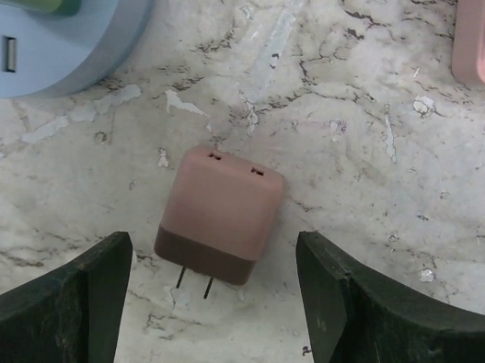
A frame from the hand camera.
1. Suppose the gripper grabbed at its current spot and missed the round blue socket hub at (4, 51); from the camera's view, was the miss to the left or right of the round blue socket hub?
right
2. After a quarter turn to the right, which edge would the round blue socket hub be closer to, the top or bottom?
top
